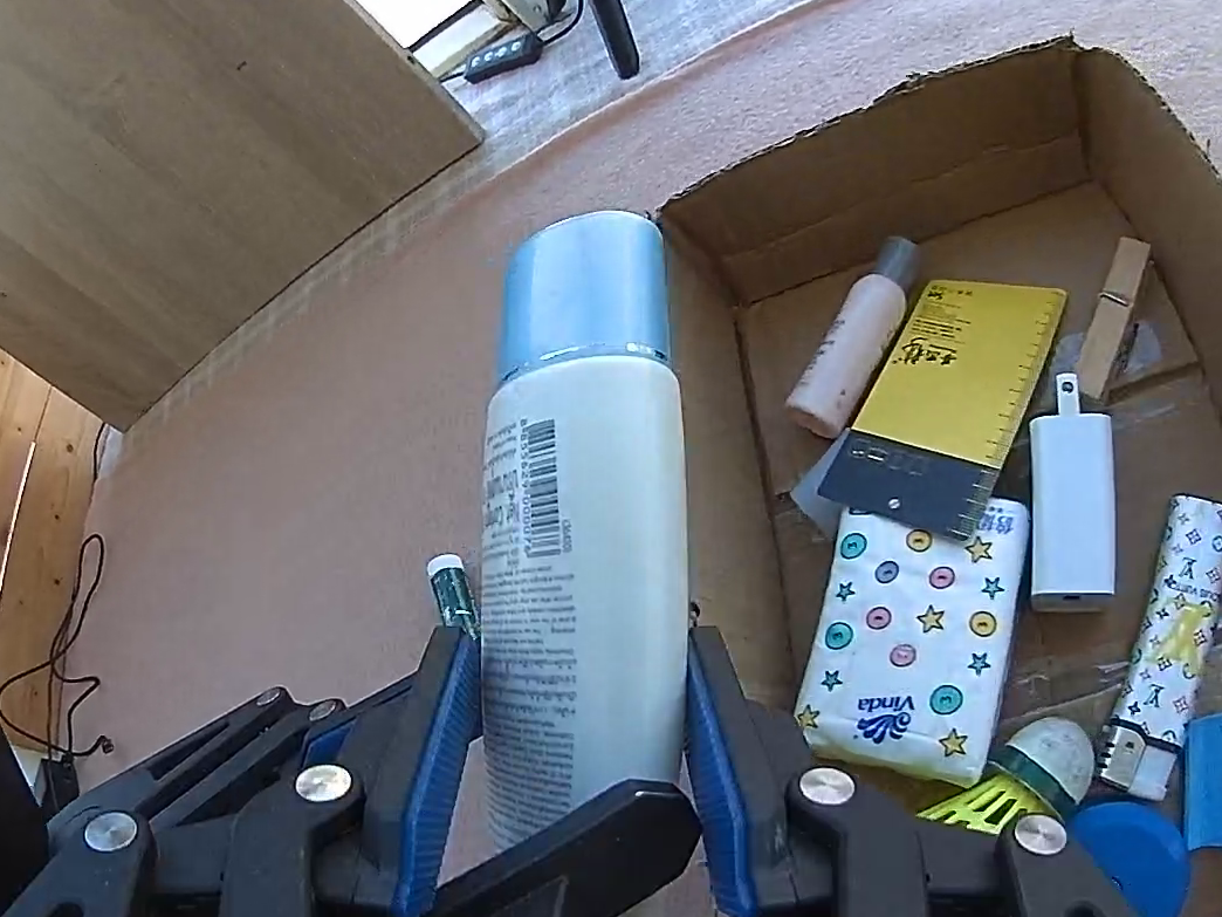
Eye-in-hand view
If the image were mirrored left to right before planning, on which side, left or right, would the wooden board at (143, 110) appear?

right

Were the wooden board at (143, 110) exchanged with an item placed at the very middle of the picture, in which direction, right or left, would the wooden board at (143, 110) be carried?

right

